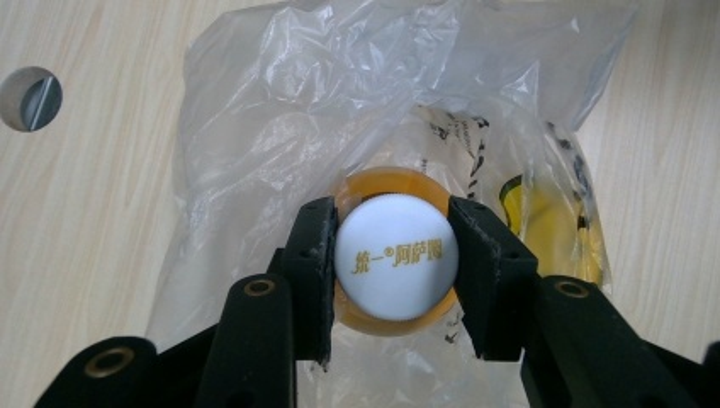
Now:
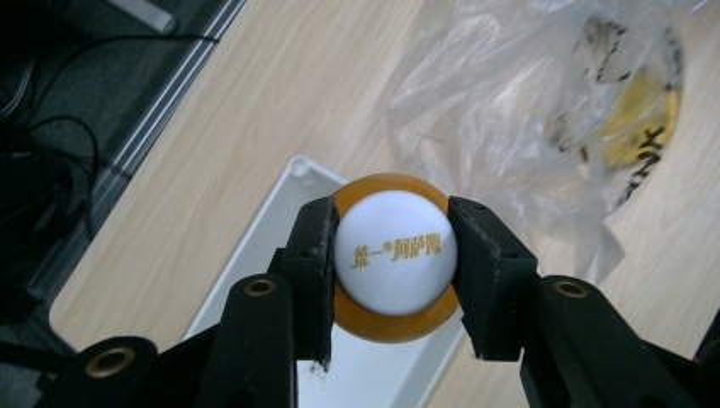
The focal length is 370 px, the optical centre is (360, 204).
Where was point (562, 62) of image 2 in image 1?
hidden
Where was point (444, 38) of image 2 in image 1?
[192, 242]
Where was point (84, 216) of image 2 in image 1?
out of view
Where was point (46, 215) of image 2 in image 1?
out of view
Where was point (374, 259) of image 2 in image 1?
moved
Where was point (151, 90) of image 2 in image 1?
out of view
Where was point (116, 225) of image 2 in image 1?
out of view
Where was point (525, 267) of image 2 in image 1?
on the gripper
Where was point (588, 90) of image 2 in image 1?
hidden
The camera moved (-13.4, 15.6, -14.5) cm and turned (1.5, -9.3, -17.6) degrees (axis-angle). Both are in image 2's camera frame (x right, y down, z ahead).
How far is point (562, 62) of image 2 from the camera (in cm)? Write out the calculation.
Same point in image 1: hidden, so can't triangulate
Depth by eye ≈ 32.8 cm
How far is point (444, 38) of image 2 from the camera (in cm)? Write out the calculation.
Same point in image 1: (192, 242)
Lens distortion: small
With the camera's turn undone = (192, 242) rotated by (-1.5, 9.3, 17.6) degrees = (254, 208)
Parallax in x = 254 - 444 = -190 px
Pixels from centre = 254 - 360 = -106 px
Depth = (focal length × move right - pixels from centre × move ahead) / parallax = (370 × (-13.4) - (-106) × (-14.5)) / (-190) = (-4958 - 1537) / (-190) = -6495 / (-190) = 34.2 cm
